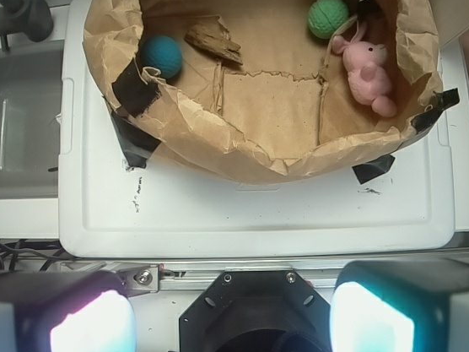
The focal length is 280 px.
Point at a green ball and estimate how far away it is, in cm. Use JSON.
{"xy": [328, 13], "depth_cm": 25.5}
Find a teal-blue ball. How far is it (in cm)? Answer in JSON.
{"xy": [161, 52], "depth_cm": 26.6}
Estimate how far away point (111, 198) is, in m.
0.289
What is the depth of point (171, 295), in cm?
28.6
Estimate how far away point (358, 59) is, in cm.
25.5
